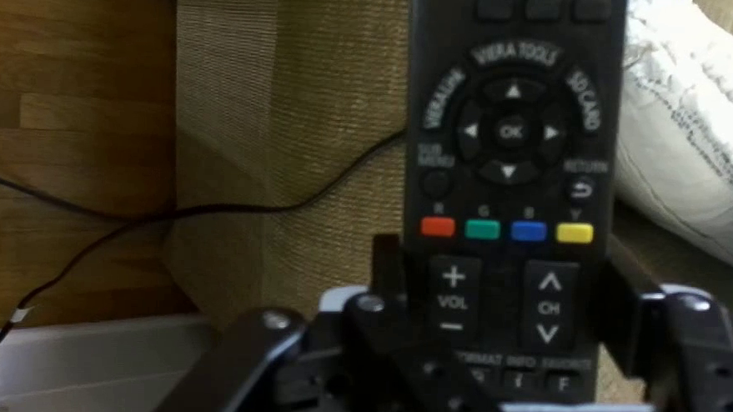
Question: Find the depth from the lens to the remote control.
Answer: 0.143 m.

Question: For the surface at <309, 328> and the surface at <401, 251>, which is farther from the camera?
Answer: The surface at <401, 251>.

